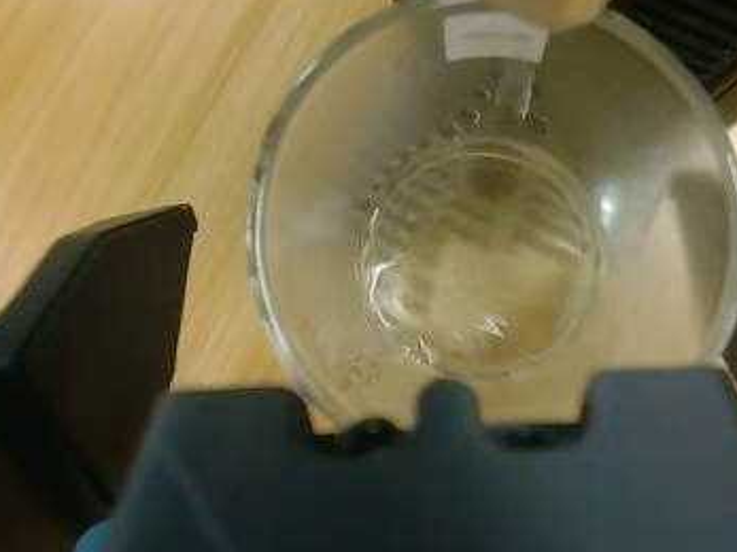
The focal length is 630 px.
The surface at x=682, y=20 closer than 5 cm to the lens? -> No
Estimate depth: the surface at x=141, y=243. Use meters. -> About 0.103 m
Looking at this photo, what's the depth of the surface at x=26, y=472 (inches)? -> About 3.2 in
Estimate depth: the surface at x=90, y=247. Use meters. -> About 0.093 m
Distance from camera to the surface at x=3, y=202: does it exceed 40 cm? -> No
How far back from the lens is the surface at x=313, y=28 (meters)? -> About 0.208 m
